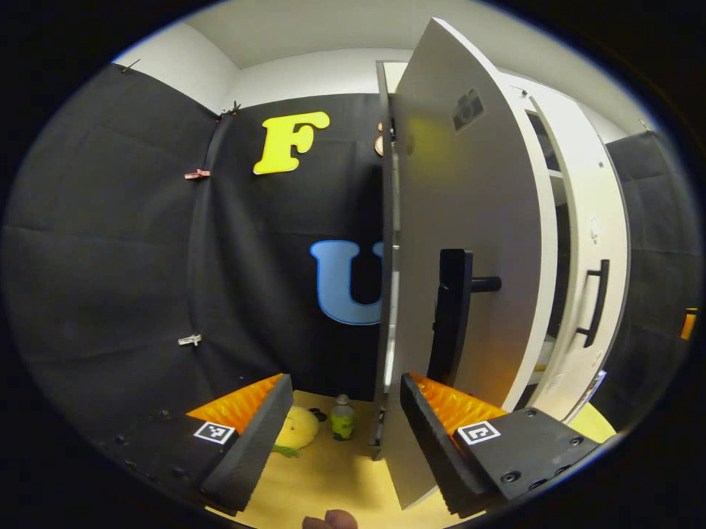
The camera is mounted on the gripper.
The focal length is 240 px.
- depth at pixel (383, 96): 0.333 metres
- pixel (178, 386) distance from viewpoint: 0.563 metres
- depth of pixel (193, 156): 0.689 metres
- front-most of pixel (183, 289), pixel (405, 241): Pixel (405, 241)
- pixel (247, 134) range from camera: 0.770 metres
